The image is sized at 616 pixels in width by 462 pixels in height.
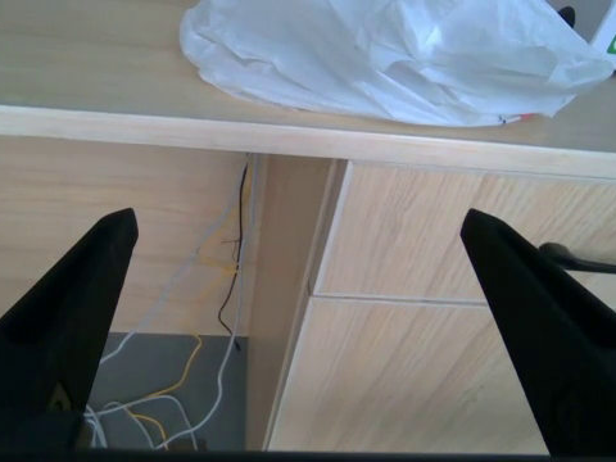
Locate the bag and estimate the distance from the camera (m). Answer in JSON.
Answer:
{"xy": [375, 58], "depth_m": 0.222}

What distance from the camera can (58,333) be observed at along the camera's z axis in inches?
3.00

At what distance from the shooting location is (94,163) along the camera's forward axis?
79.0 cm

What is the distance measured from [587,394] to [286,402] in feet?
1.41

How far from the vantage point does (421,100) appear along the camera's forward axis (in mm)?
235

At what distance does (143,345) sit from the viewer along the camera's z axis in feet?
3.65

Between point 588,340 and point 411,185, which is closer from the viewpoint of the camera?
point 588,340

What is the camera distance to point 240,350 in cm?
114.5

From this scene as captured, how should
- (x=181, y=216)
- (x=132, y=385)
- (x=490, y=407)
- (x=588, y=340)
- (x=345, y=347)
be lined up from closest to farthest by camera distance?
(x=588, y=340) → (x=345, y=347) → (x=490, y=407) → (x=181, y=216) → (x=132, y=385)

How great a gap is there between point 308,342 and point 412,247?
0.477 feet

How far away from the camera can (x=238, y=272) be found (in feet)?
3.25

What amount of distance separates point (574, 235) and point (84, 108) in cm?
32.9

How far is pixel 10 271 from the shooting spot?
938mm

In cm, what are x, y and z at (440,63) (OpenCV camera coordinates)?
(6.7, -8.5, 21.8)

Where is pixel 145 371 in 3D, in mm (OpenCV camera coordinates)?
(-429, 372, 1071)

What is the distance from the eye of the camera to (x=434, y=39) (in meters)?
0.21

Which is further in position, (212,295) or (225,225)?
(212,295)

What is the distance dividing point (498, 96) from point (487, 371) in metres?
0.31
